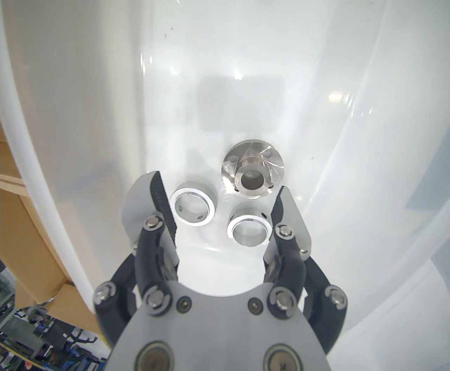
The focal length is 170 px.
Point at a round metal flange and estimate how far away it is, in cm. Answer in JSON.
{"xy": [252, 166], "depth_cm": 13.1}
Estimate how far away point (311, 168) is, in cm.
14.9
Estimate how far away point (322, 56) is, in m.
0.112
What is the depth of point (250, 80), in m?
0.126
